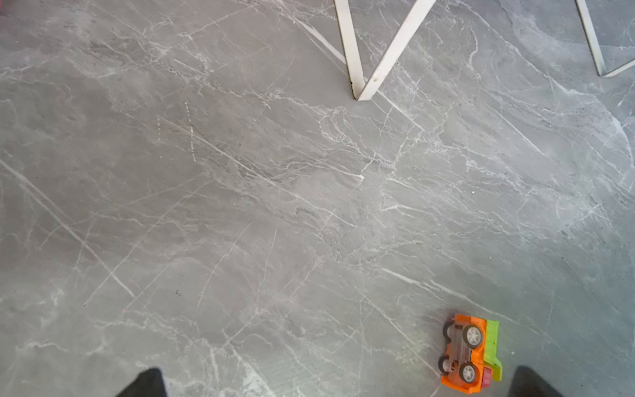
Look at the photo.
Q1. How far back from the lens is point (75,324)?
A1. 21.5 cm

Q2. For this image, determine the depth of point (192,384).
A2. 22.2 cm

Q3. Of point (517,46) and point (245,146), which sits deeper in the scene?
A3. point (517,46)

